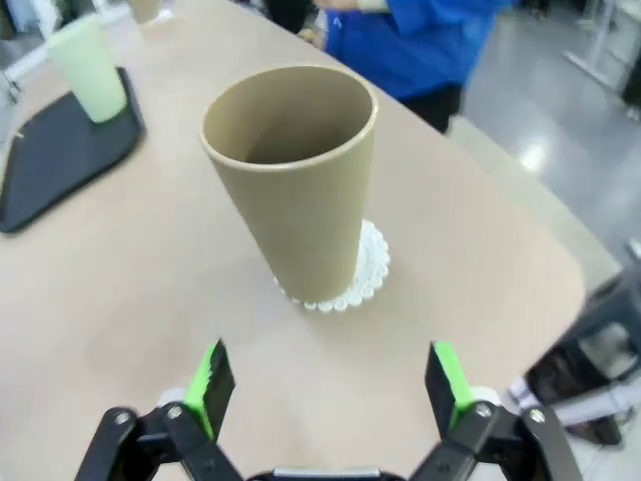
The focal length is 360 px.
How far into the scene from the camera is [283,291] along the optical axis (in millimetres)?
280

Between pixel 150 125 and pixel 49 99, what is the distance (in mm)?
404

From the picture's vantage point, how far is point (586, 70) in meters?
1.99

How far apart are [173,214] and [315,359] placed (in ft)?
0.66

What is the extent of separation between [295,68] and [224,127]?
0.05 meters

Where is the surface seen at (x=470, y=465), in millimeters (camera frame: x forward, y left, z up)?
(71, -35, -50)

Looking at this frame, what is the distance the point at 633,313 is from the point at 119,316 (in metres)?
1.10

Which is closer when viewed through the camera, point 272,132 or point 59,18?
point 272,132

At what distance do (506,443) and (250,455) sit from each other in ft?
0.64

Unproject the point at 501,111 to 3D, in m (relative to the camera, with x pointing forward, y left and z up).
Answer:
(1.744, -0.986, 0.780)

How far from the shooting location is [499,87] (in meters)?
1.88

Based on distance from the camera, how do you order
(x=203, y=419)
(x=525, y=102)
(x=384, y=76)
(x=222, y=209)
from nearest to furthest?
(x=203, y=419)
(x=222, y=209)
(x=384, y=76)
(x=525, y=102)

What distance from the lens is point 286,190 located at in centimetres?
15.1

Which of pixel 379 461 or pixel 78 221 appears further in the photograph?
pixel 78 221

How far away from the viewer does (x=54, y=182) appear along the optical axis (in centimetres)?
39.6

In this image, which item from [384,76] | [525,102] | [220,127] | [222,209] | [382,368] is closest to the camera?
[220,127]

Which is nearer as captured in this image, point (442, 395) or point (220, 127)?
point (442, 395)

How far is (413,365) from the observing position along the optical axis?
24.9 cm

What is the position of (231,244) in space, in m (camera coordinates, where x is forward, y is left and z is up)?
(0.316, 0.081, 0.008)

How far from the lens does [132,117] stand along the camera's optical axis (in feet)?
1.46

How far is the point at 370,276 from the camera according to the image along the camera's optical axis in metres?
0.29

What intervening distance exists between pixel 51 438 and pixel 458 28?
0.76 meters

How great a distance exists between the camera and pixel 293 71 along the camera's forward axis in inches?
7.31
